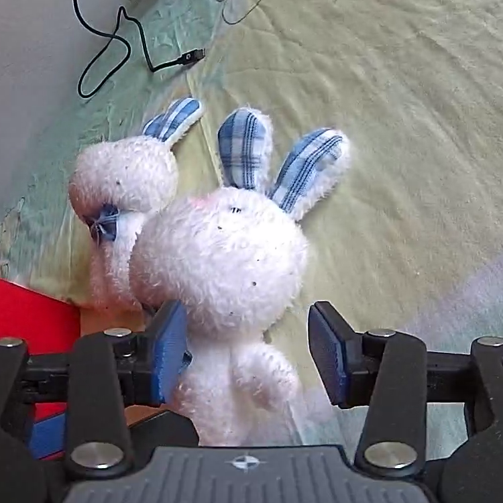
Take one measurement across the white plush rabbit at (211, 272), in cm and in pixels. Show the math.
Real size ≈ 7.2 cm
Opposite edges: (131, 255), (298, 292)
Size in the image = √((298 − 131)² + (292 − 255)²) = 171 px
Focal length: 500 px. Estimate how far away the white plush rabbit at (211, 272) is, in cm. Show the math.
Depth = focal length × real size / size in the image = 500 × 7.2 / 171 = 21.1 cm
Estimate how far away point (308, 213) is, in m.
0.249
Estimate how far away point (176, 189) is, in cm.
33.5
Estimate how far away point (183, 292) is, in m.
0.191
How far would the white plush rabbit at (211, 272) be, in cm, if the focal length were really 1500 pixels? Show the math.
Depth = focal length × real size / size in the image = 1500 × 7.2 / 171 = 63.2 cm
